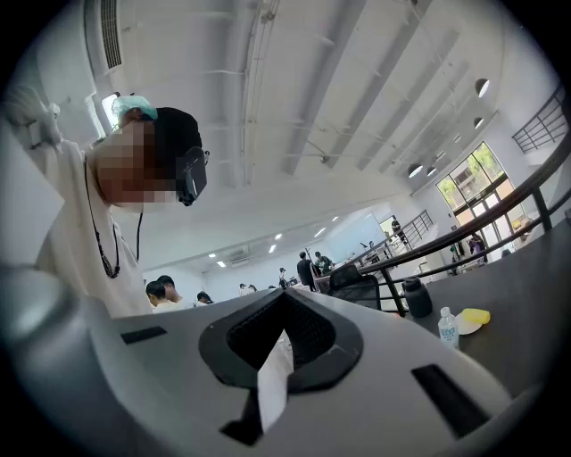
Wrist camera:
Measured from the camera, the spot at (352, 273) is 98.1cm away.
